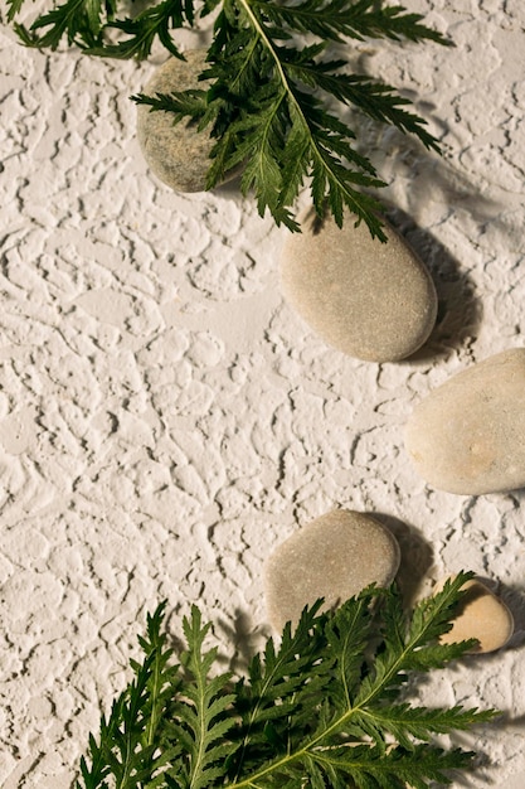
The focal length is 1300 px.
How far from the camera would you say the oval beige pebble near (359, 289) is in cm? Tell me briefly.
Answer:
47.1 cm or so.
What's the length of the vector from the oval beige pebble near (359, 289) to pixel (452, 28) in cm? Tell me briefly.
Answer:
The distance is about 10.1 cm.
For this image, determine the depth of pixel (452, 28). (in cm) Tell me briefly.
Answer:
I'd say 47.4 cm.
